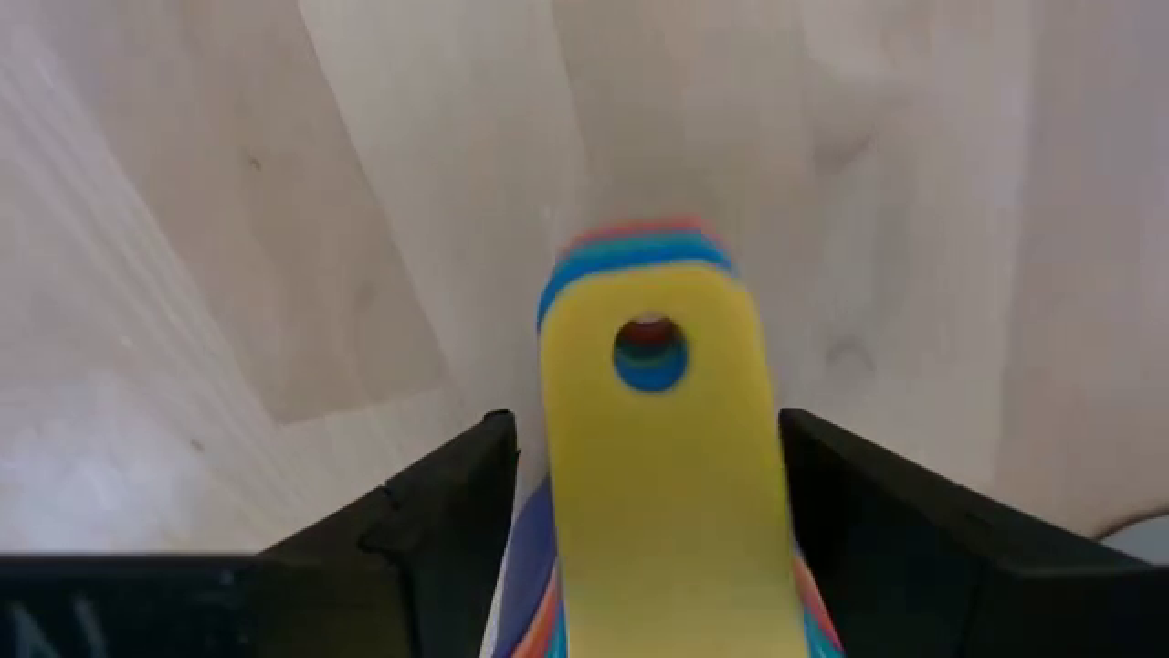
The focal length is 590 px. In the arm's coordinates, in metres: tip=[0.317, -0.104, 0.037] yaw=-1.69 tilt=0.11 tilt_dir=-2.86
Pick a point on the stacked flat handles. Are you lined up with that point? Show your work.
Stacked flat handles: at (667, 477)
Going straight down, the gripper lands at: (644, 433)
Gap right in the picture ≈ -0.002 m
Gap up in the picture ≈ 0.013 m, ignoring height (the point only appears below the landing spot because of the viewpoint)
Picture right, in the arm's axes = (cos(yaw), sin(yaw)) = (cos(-1.69), sin(-1.69)) = (-0.119, -0.993)
Picture up, in the arm's axes = (-sin(yaw), cos(yaw)) = (0.993, -0.119)
Move = gap right × picture right + gap up × picture up = -0.002 × (-0.119, -0.993) + 0.013 × (0.993, -0.119) = (0.013, 0.000) m
Target = tip + move = (0.317, -0.104) + (0.013, 0.000) = (0.330, -0.104) m
Distance to move = √(0.013² + 0.000²) = 0.013 m
Lined up (within 0.02 m)? 0.013 < 0.02, so yes
